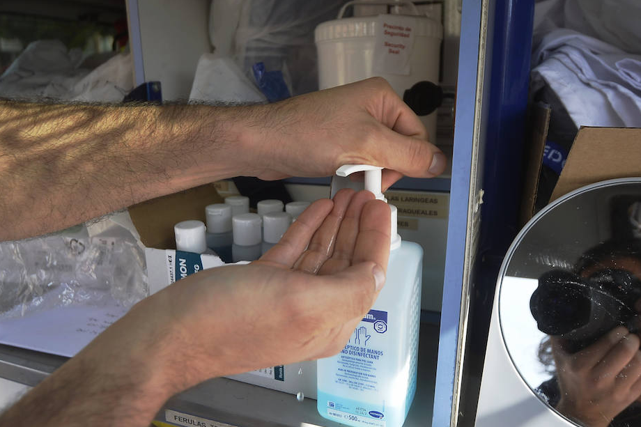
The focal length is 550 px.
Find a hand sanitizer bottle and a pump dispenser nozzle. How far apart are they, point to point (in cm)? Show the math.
Hand sanitizer bottle: pixel (377, 340), depth ≈ 44.1 cm
Pump dispenser nozzle: pixel (371, 188), depth ≈ 45.6 cm
Offset across the image ≈ 12.3 cm
Depth offset = 45.6 - 44.1 = 1.5 cm
Straight-line distance = √(offset across the image² + depth offset²) = √(12.3² + 1.5²) = 12.4 cm
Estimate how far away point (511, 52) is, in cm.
47.6
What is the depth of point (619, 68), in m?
0.491
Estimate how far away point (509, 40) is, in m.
0.472
